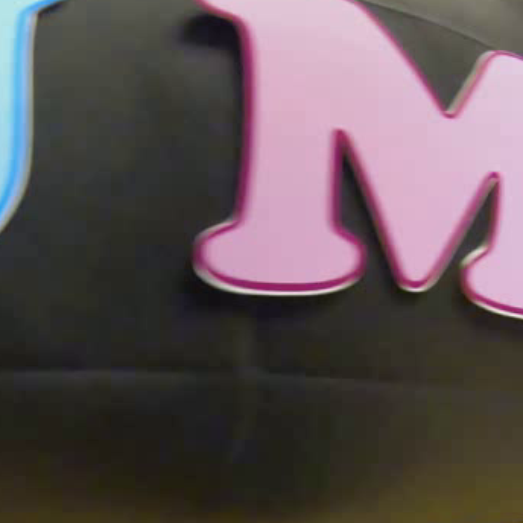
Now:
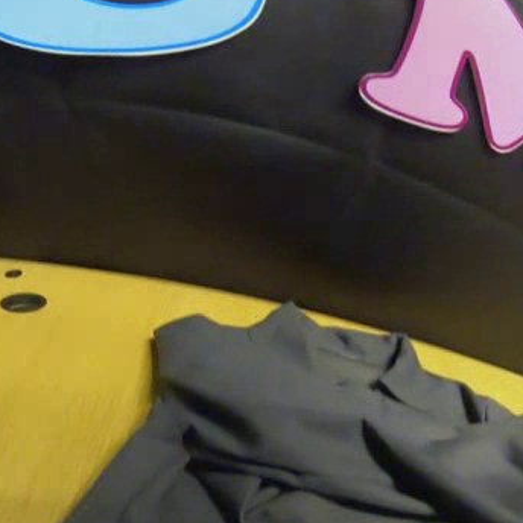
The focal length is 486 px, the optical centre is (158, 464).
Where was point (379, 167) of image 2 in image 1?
[259, 376]
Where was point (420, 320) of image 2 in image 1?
[368, 522]
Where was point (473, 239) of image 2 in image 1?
[408, 421]
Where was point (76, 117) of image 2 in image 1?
out of view
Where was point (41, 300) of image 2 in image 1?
out of view
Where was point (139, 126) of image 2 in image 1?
out of view
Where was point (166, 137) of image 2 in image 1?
out of view
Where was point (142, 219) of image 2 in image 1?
out of view
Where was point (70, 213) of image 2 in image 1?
out of view
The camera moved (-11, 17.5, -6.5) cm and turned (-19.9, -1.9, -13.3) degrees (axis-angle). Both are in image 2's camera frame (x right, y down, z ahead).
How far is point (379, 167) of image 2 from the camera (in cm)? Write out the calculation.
Match in image 1: (259, 376)
Lens distortion: too large to triangulate
Depth by eye ≈ 37.2 cm
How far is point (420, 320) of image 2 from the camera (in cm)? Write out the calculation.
Match in image 1: (368, 522)
Lens distortion: too large to triangulate
Depth by eye ≈ 55.5 cm
